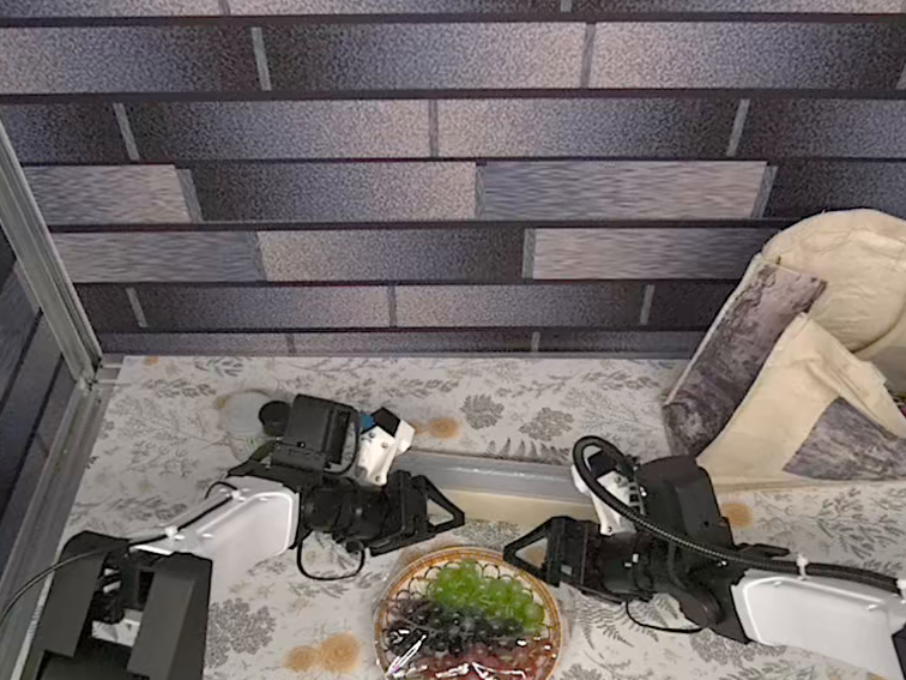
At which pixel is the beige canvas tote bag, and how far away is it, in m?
(857, 348), 1.091 m
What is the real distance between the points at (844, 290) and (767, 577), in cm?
52.9
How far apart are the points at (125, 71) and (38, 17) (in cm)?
9.3
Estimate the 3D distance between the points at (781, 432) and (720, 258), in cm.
28.6
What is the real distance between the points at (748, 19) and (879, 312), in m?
0.372
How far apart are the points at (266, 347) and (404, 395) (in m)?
0.231
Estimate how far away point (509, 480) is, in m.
1.025
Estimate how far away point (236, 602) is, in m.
0.997
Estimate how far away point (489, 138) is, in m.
1.019
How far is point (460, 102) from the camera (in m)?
0.992
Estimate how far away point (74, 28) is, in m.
0.913
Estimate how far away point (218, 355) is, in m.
1.254
